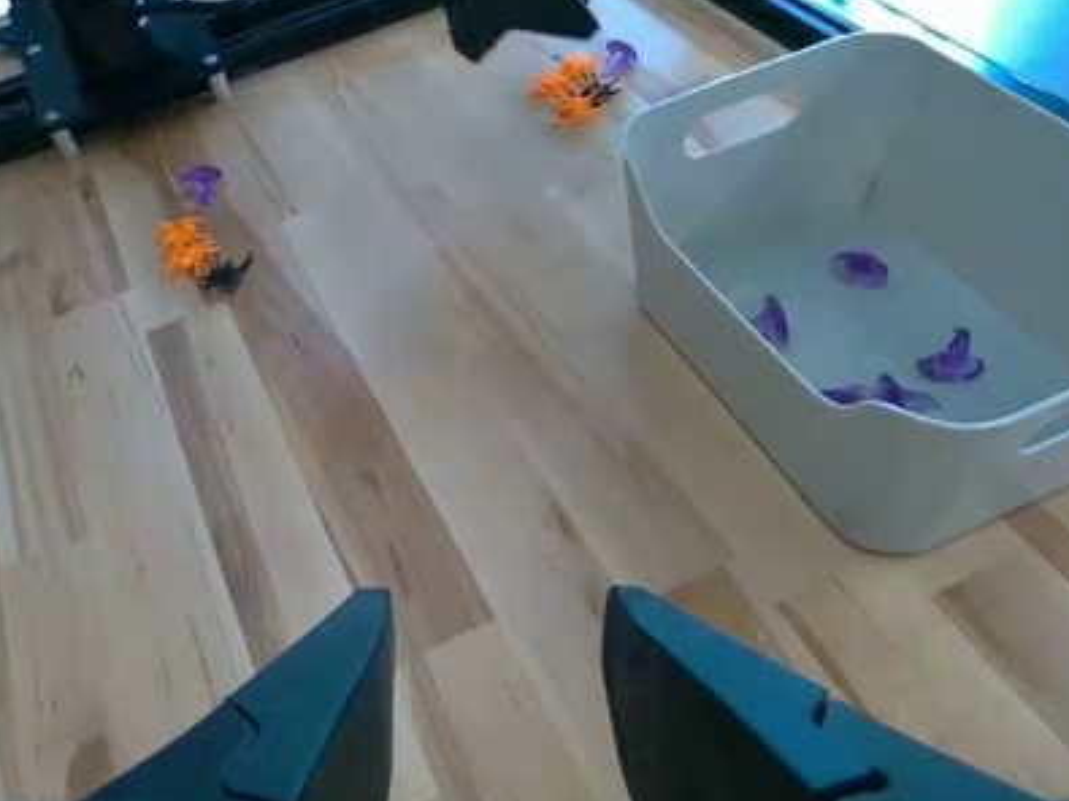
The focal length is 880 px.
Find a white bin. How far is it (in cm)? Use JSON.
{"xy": [1051, 253], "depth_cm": 33.5}
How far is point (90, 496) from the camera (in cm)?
38.5
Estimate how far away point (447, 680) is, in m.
0.308
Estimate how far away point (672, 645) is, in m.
0.086
